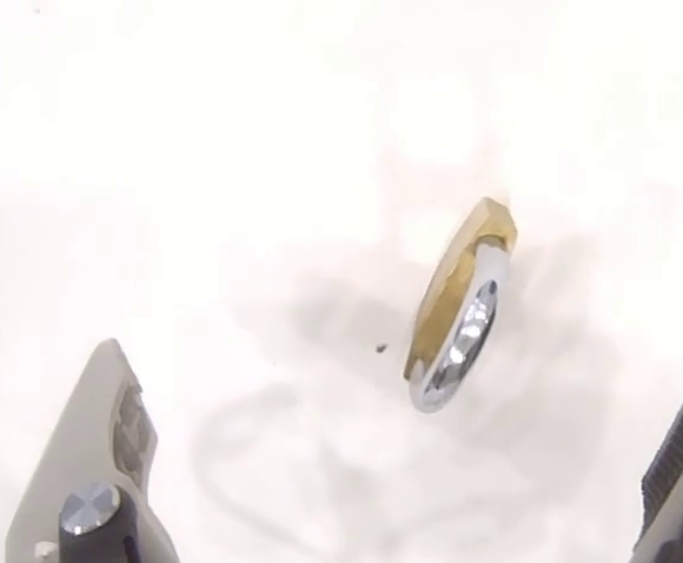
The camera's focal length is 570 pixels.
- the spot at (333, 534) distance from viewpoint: 8.0 inches.
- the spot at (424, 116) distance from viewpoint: 6.2 inches.
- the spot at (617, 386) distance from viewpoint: 6.5 inches.
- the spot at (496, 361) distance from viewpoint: 6.8 inches.
